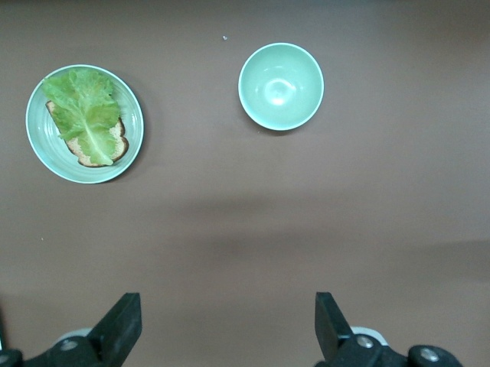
**Question:** Q: lateral offset of the pale green bowl @ 281,78 from the end effector's fingertips.
a) 0.067 m left
b) 0.067 m right
**Answer:** b) 0.067 m right

**Question:** How far is the pale green bowl @ 281,78 from the tool's pointing line, up or down, in the wrist camera image?
a) 0.216 m down
b) 0.216 m up
**Answer:** b) 0.216 m up

**Question:** After going 0.2 m forward, am I still short of the pale green bowl @ 281,78?
a) Yes
b) No
**Answer:** a) Yes

